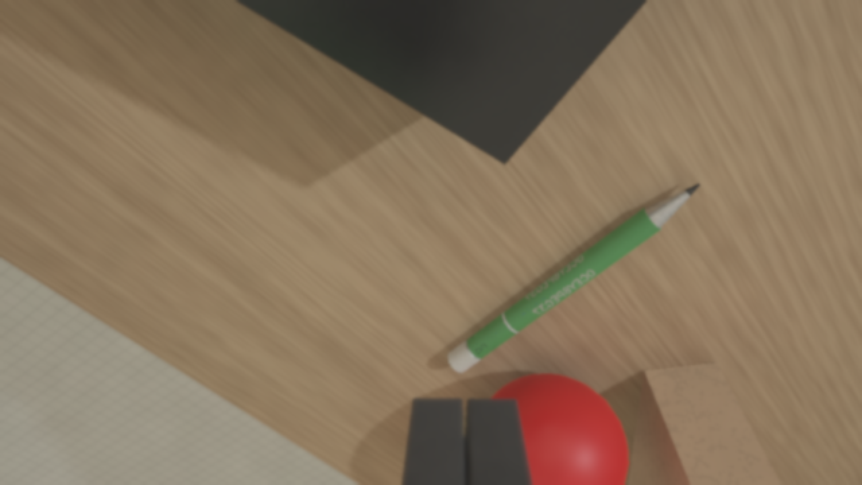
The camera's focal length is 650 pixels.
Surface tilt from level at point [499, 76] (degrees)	0
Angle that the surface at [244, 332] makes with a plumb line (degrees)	90
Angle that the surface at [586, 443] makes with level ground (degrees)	63
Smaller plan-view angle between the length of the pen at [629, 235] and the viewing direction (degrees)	48
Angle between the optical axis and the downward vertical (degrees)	38
